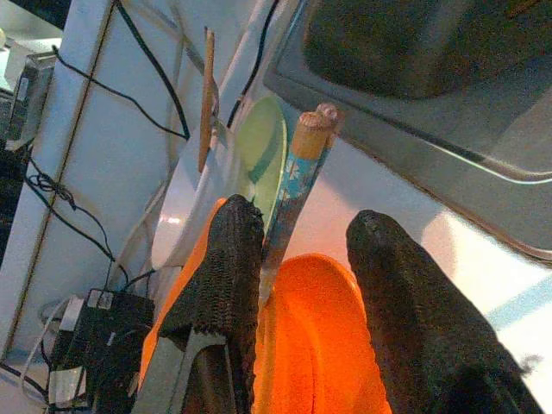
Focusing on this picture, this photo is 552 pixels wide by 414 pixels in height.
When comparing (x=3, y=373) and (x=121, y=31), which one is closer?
(x=121, y=31)

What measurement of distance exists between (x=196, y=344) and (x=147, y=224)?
0.540 metres

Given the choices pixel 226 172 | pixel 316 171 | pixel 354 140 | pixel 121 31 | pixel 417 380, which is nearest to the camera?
pixel 417 380

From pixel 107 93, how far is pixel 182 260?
29.0 cm

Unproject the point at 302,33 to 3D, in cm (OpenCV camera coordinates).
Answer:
(2.7, -21.4, 40.1)

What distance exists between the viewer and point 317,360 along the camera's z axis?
191 mm

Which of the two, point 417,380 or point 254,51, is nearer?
point 417,380

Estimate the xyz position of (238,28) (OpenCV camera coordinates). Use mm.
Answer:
(-57, -261, 477)

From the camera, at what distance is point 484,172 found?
0.146 meters

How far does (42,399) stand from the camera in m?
0.568

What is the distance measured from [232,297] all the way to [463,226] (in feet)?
0.404

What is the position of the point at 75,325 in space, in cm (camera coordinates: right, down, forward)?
(-30.6, 16.6, 51.8)

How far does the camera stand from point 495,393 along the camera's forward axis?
0.052 metres

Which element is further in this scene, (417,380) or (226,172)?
(226,172)

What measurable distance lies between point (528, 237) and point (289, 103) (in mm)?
280

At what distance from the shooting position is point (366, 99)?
9.36 inches

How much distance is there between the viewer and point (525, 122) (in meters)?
0.140

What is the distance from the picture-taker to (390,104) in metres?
0.212

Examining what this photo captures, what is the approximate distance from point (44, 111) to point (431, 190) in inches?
19.34

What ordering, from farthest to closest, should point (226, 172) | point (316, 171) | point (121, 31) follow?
point (121, 31) → point (226, 172) → point (316, 171)

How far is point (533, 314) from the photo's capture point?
0.396ft

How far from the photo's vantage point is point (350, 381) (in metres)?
0.169

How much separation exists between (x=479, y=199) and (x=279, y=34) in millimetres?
409
